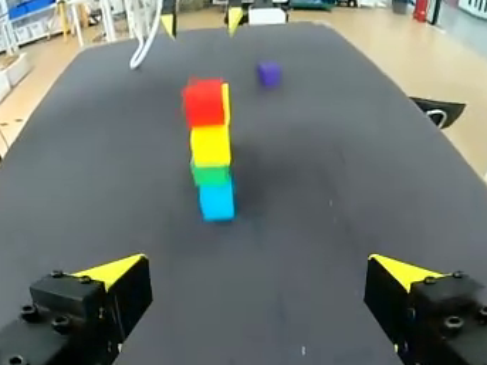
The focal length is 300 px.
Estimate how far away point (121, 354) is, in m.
0.174
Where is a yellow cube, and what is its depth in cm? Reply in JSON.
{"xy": [210, 144], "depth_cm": 24.6}
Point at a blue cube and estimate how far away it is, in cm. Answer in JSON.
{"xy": [217, 196], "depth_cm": 27.1}
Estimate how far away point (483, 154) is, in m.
1.604
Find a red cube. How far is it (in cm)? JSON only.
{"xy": [205, 108], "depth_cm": 23.1}
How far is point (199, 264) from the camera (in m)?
0.244
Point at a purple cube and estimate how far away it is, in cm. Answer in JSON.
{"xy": [267, 71], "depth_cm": 46.8}
